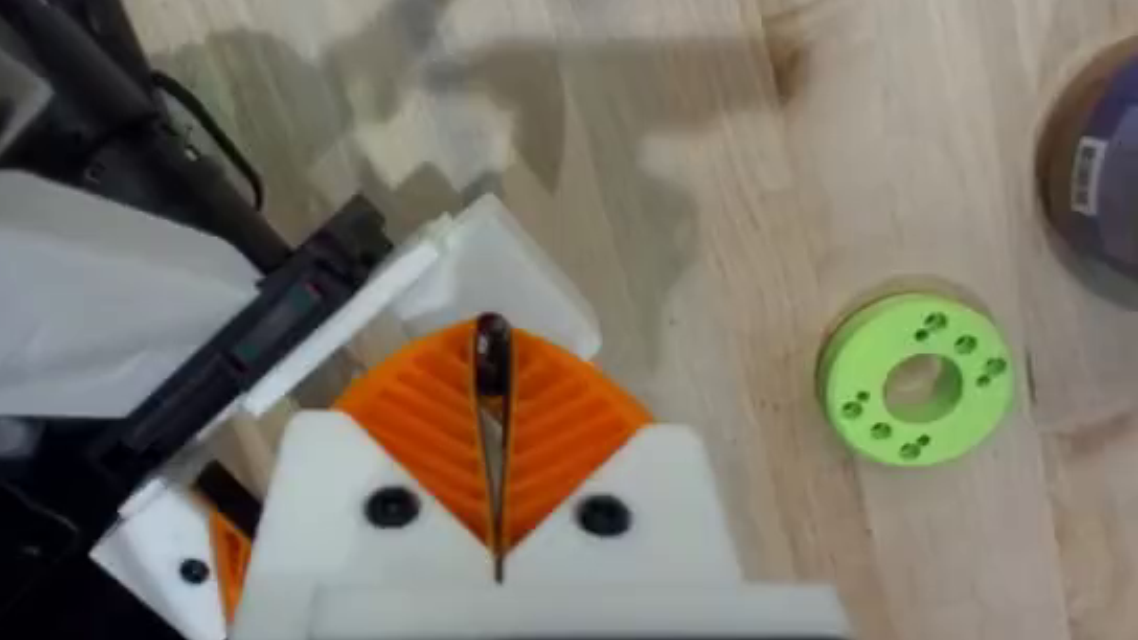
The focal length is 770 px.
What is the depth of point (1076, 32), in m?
0.343
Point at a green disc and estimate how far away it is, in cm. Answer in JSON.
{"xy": [917, 369], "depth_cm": 39.0}
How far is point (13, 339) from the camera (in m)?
0.159
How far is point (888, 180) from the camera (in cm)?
36.7
